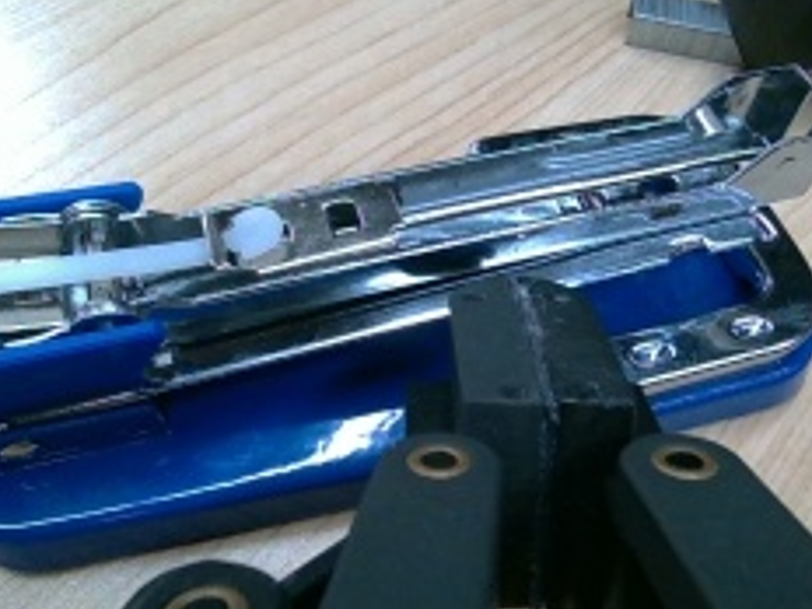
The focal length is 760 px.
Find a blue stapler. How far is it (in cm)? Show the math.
Pixel: (166, 362)
Endpoints: (254, 206), (303, 513)
Apparent size = sqrt((303 - 254)^2 + (513 - 206)^2) = 311 px
Real size: about 4.3 cm
Distance from the camera = focal length * real size / apparent size = 760 * 4.3 / 311 = 10.5 cm
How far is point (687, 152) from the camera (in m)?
0.115
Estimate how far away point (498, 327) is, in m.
0.082
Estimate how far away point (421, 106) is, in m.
0.164
